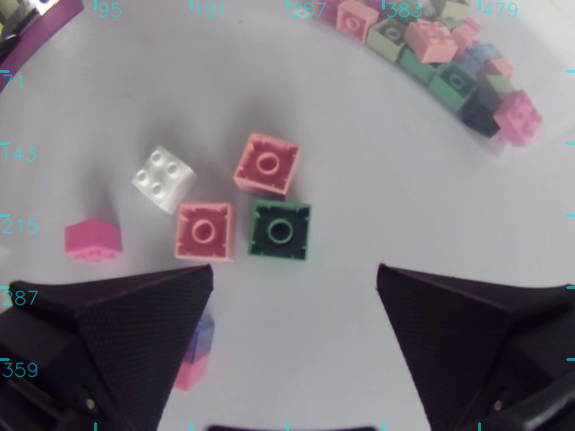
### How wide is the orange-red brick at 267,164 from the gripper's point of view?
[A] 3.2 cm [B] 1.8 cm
A

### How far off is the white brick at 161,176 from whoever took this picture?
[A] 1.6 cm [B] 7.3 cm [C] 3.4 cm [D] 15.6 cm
D

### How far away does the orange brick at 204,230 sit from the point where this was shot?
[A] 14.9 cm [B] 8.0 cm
A

